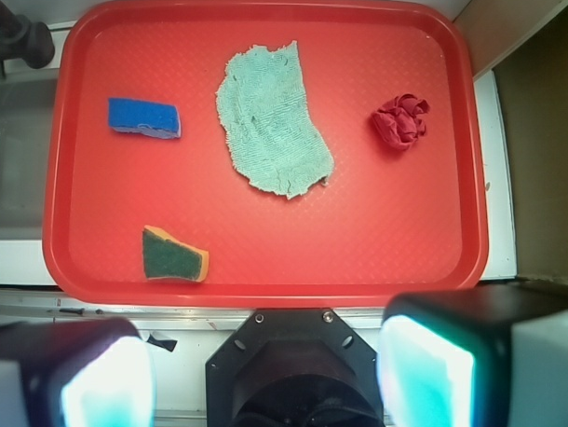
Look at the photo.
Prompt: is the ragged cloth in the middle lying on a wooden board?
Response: no, it's on a plastic tray

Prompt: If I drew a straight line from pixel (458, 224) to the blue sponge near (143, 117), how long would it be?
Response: roughly 30.9 cm

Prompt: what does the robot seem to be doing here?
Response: probably picking up or sorting items on a tray

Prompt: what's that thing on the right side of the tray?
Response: it's a crumpled up piece of dark pink or red material.

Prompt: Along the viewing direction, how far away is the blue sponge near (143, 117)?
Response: Estimated at 26.7 cm.

